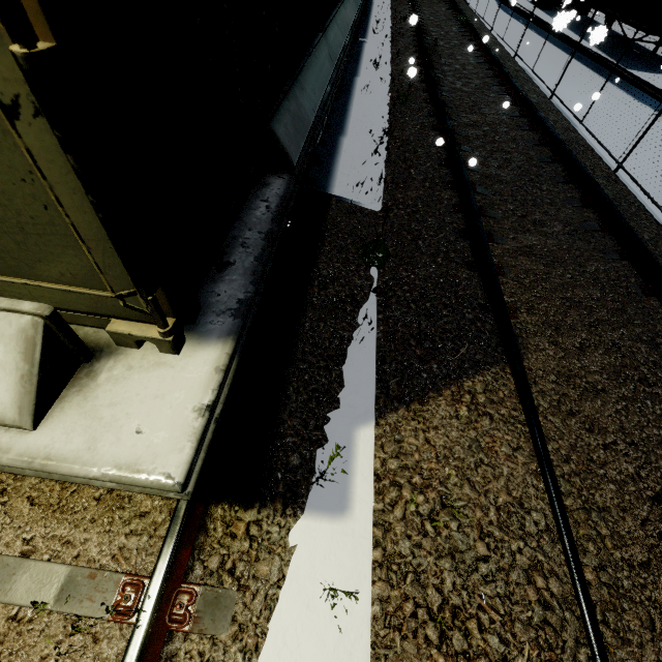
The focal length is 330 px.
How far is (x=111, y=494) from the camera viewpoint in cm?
223

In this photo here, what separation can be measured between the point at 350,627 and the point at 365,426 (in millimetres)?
1250

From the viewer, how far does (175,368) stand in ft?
3.70

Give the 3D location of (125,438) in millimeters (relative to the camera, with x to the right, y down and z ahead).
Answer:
(-604, 315, 974)

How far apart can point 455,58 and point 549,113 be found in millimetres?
4113

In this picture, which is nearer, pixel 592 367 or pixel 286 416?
pixel 286 416

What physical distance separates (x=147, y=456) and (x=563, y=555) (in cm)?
255

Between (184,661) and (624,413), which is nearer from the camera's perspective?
(184,661)

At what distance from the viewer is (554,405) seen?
110 inches

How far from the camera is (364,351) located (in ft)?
10.5

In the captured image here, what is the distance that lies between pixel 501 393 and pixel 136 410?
9.00 ft

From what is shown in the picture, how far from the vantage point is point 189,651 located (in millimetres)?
1812

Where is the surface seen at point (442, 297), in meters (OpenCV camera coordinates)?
(1.19, -0.36, 3.55)

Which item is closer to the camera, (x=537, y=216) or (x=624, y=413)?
(x=624, y=413)

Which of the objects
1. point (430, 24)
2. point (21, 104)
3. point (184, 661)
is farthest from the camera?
point (430, 24)

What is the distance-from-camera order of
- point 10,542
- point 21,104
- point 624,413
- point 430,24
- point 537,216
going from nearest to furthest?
point 21,104, point 10,542, point 624,413, point 537,216, point 430,24

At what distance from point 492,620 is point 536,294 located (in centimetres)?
308

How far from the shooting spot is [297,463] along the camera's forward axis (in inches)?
97.7

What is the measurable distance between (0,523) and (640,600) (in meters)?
3.99

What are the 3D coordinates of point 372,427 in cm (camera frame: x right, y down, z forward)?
(35, 80, 274)

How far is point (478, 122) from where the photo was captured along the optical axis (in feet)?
22.6

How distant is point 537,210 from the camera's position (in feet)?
16.0

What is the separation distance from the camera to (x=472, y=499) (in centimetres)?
229
